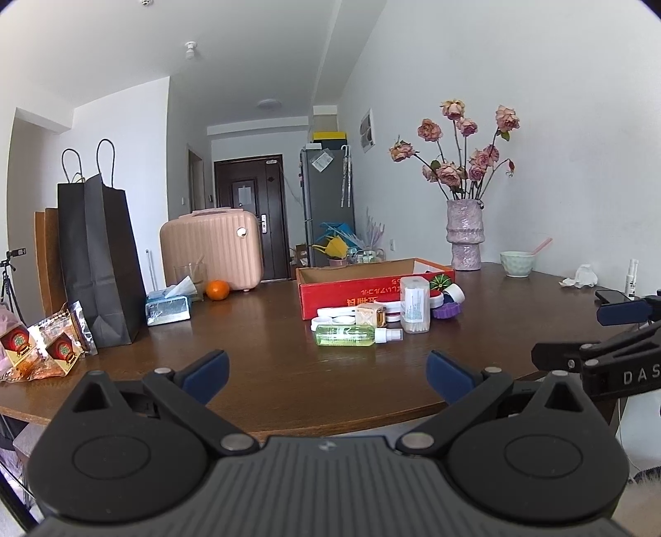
The distance between the camera and the spot at (304, 240) comes out to 4.98 metres.
Of the spot at (164, 122) and the spot at (211, 260), the one in front from the camera's view is the spot at (211, 260).
Of the spot at (126, 68) and the spot at (447, 297), nearest the camera position is the spot at (447, 297).
From the viewpoint of this photo, the spot at (449, 388) is 0.11 metres away.
The distance from the camera to the spot at (390, 234) is 2.39 metres.
The real-world distance between the spot at (390, 234) and the spot at (164, 122) is approximately 2.50 metres.
The actual distance between the spot at (211, 260) and the spot at (449, 388) is close to 0.83 metres.
In the real scene, the spot at (304, 240) and the spot at (126, 68) are separated by 3.67 metres, point to point.
